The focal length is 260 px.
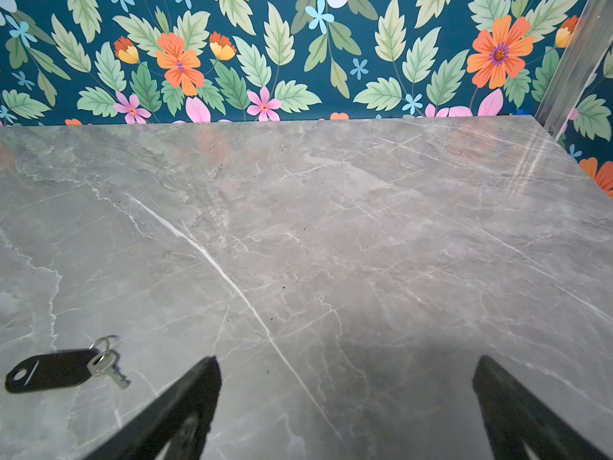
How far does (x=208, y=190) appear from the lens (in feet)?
1.079

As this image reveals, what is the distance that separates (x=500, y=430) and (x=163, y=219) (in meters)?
0.320

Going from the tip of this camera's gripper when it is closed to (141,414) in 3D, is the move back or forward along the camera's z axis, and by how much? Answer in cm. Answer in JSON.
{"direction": "back", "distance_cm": 1.8}

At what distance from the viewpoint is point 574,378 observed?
0.462 ft

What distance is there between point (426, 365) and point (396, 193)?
16.8 centimetres

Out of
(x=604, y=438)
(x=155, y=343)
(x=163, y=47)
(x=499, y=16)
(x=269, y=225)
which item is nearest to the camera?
(x=604, y=438)

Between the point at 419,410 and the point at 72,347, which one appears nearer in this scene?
the point at 419,410

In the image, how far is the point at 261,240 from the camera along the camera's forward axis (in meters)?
0.261

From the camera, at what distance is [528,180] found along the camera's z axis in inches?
10.12

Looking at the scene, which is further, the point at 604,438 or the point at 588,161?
the point at 588,161

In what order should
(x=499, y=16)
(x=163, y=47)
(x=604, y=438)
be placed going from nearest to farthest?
(x=604, y=438) → (x=499, y=16) → (x=163, y=47)

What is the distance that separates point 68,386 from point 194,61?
42.1 centimetres

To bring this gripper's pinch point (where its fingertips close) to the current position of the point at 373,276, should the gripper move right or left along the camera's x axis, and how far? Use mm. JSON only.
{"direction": "right", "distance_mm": 44}

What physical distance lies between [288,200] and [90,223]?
21.5 centimetres

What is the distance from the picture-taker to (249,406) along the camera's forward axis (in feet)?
0.556

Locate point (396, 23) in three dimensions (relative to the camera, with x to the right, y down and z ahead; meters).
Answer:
(0.126, -0.273, 0.340)

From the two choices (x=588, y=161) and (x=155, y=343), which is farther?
(x=588, y=161)

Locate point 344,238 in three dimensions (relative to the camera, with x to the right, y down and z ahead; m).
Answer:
(0.039, 0.007, 0.245)

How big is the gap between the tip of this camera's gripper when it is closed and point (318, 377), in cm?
8.8

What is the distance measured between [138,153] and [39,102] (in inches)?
11.49

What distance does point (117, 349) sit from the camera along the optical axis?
212 mm

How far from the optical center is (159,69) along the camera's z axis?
45.4 centimetres

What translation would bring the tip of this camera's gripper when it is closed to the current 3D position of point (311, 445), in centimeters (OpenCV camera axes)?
(-1.0, 6.6, 5.5)

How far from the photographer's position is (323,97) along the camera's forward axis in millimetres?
427

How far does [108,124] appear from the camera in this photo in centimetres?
54.6

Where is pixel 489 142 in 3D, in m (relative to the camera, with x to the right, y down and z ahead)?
(0.248, -0.111, 0.314)

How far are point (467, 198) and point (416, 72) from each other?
0.755 ft
